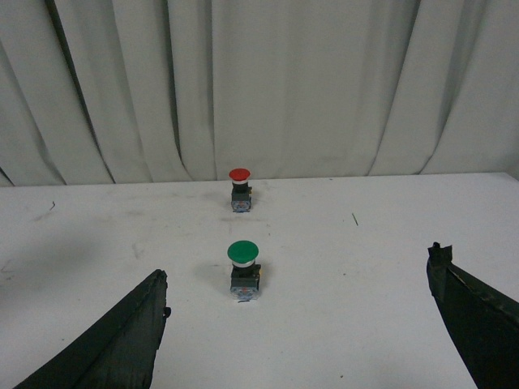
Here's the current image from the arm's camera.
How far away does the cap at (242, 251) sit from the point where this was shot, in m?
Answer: 0.396 m
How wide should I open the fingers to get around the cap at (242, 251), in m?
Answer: 0.036 m
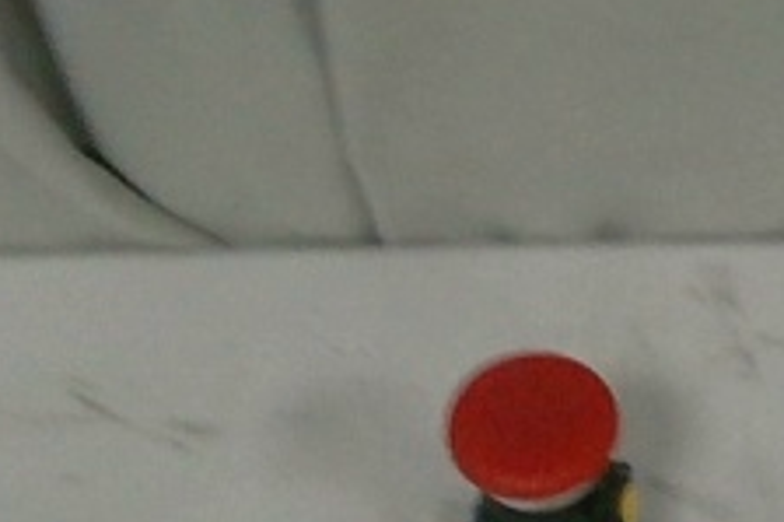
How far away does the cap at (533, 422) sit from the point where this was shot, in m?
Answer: 0.307 m
